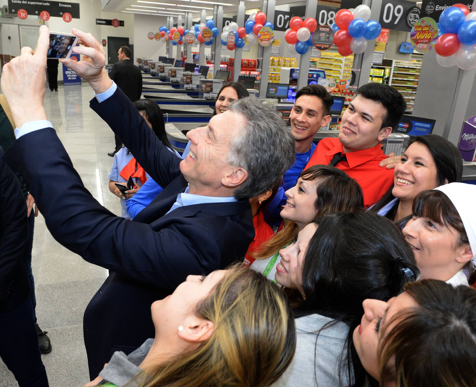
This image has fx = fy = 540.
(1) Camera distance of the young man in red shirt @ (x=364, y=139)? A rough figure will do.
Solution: 231 centimeters or so.
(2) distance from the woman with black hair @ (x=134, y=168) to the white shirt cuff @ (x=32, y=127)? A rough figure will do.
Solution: approx 126 centimeters
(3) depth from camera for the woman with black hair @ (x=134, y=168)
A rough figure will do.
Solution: Its depth is about 264 centimeters.
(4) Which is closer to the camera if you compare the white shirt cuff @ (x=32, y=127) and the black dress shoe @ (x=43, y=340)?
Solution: The white shirt cuff is nearer the lens.
